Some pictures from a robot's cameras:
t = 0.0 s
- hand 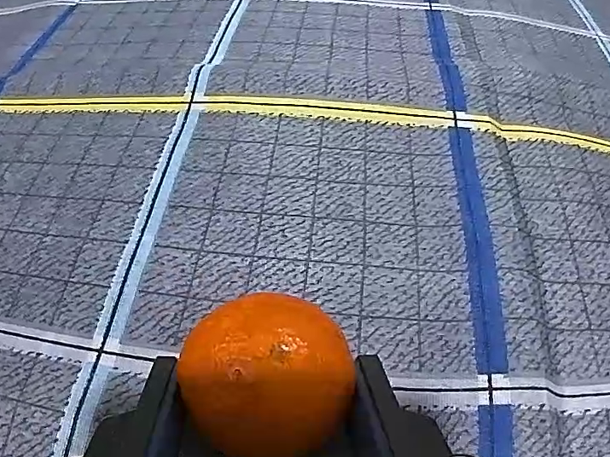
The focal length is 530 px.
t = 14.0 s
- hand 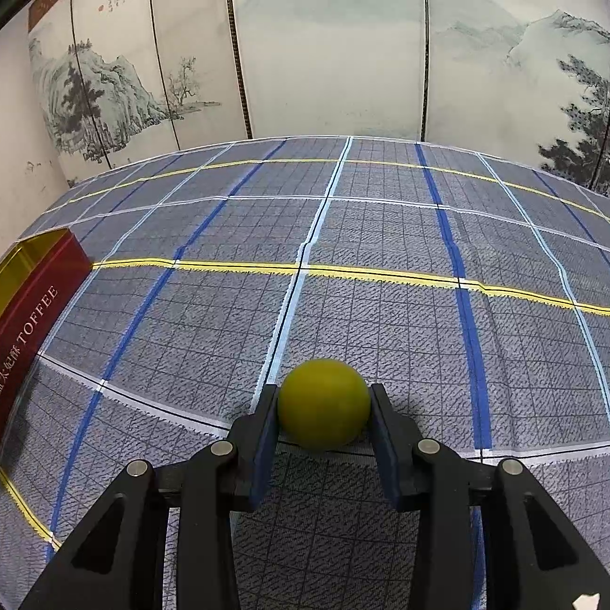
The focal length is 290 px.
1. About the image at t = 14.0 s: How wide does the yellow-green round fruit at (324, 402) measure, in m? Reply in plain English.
I'd put it at 0.034 m.
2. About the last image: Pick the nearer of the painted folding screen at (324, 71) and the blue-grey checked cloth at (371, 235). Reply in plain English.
It's the blue-grey checked cloth.
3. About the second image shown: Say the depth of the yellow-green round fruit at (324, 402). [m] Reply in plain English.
It's about 0.096 m away.
